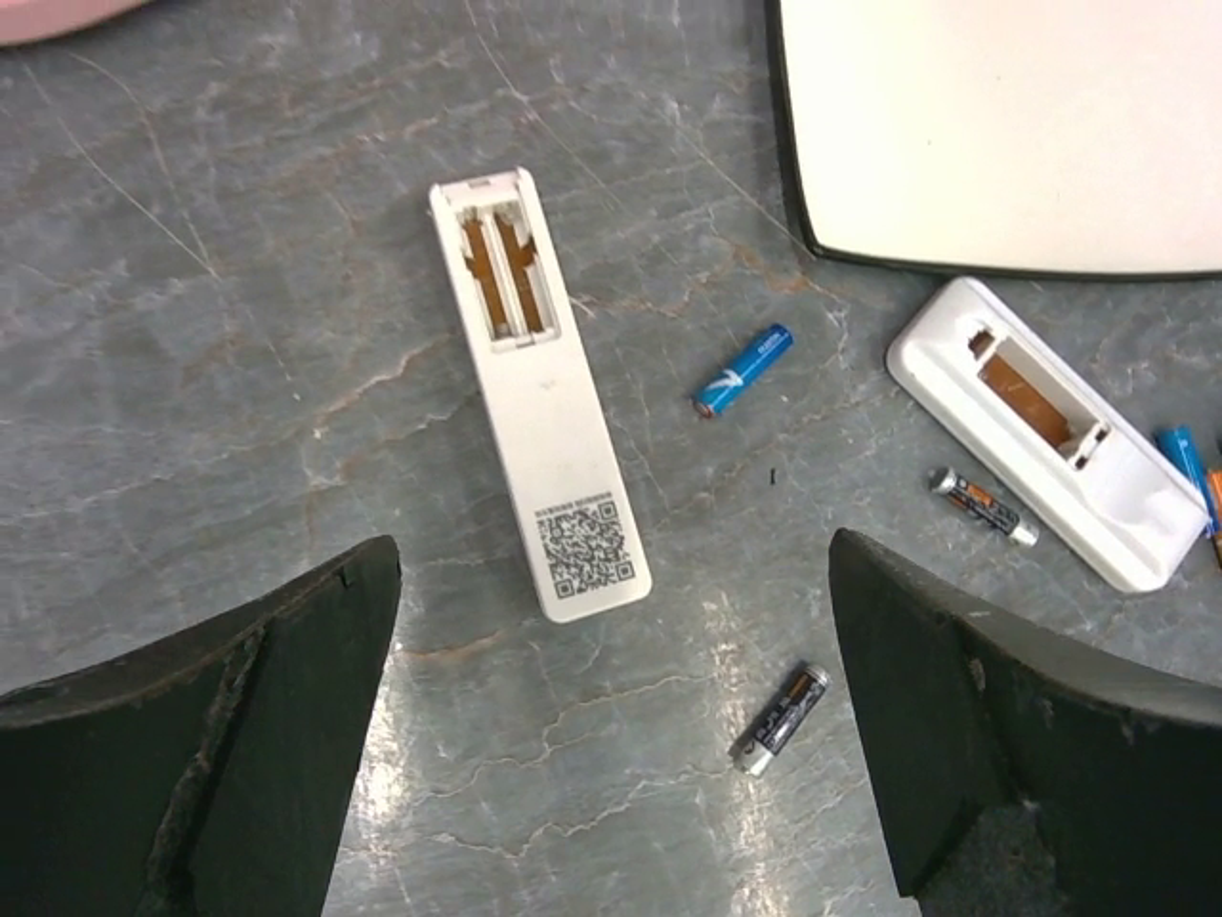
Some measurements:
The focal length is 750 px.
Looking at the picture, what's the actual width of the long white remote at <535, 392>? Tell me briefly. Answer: Around 0.035 m across.
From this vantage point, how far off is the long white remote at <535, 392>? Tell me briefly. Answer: Roughly 0.239 m.
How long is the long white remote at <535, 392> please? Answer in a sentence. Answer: It's about 0.147 m long.
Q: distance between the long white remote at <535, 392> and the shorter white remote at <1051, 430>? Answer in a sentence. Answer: It's about 0.189 m.
